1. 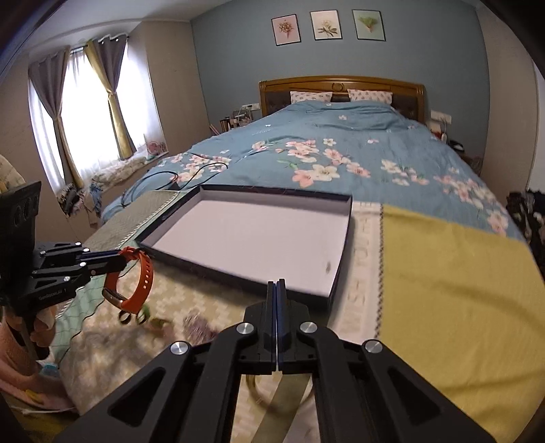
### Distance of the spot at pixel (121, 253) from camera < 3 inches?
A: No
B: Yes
A

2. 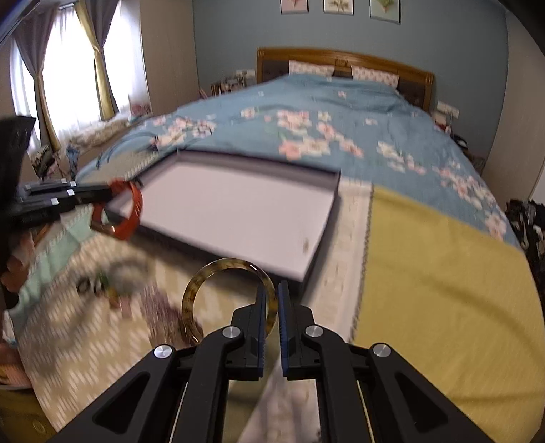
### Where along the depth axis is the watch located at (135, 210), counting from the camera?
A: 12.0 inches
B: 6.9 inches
B

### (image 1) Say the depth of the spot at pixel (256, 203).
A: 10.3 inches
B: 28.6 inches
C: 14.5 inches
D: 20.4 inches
C

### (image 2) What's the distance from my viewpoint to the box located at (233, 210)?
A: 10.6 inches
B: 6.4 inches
A

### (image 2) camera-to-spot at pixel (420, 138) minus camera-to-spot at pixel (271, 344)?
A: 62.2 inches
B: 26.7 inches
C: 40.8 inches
B

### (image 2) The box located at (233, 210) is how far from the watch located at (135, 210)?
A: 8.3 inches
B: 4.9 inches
B

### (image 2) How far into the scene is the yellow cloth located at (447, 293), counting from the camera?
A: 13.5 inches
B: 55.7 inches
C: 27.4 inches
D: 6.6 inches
D

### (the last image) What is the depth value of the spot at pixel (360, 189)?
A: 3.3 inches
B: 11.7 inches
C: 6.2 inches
B

